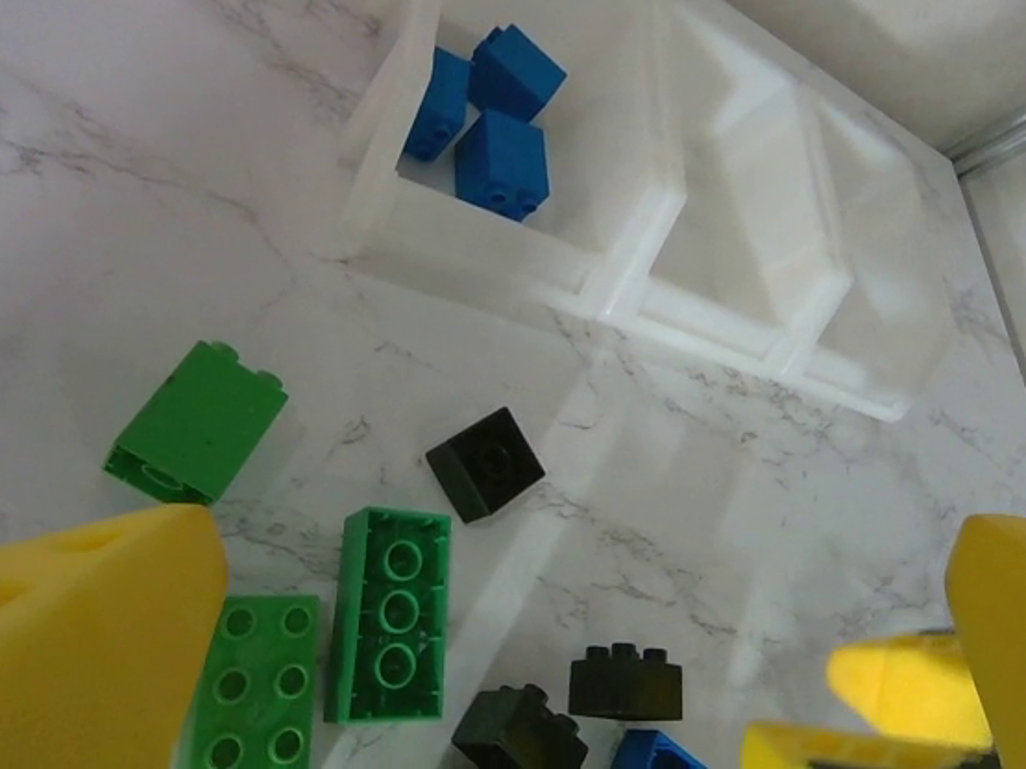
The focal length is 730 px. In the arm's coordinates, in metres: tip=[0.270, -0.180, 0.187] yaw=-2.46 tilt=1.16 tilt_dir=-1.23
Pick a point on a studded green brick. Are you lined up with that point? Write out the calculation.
Studded green brick: pixel (254, 699)
Spot straight below the gripper: (246, 641)
Gap right in the picture ≈ 0.006 m
Gap up in the picture ≈ -0.015 m
Picture right, in the arm's axes = (cos(yaw), sin(yaw)) = (cos(-2.46), sin(-2.46)) = (-0.777, -0.630)
Picture up, in the arm's axes = (-sin(yaw), cos(yaw)) = (0.630, -0.777)
Move = gap right * picture right + gap up * picture up = 0.006 * (-0.777, -0.630) + (-0.015) * (0.630, -0.777) = (-0.014, 0.008) m
Goal = tip + move = (0.270, -0.180) + (-0.014, 0.008) = (0.256, -0.172) m
Length of the move = sqrt((-0.014)^2 + 0.008^2) = 0.016 m
Lined up (within 0.02 m)? 0.016 < 0.02, so yes
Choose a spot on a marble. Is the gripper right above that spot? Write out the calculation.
Marble: pixel (734, 524)
Spot straight below the gripper: (246, 641)
Gap right in the picture ≈ 0.231 m
Gap up in the picture ≈ 0.077 m
Picture right, in the arm's axes = (cos(yaw), sin(yaw)) = (cos(-2.46), sin(-2.46)) = (-0.777, -0.630)
Picture up, in the arm's axes = (-sin(yaw), cos(yaw)) = (0.630, -0.777)
Move = gap right * picture right + gap up * picture up = 0.231 * (-0.777, -0.630) + 0.077 * (0.630, -0.777) = (-0.131, -0.205) m
Goal = tip + move = (0.270, -0.180) + (-0.131, -0.205) = (0.139, -0.385) m
Length of the move = sqrt((-0.131)^2 + (-0.205)^2) = 0.243 m
Lined up (within 0.02 m)? 0.243 >= 0.02, so no
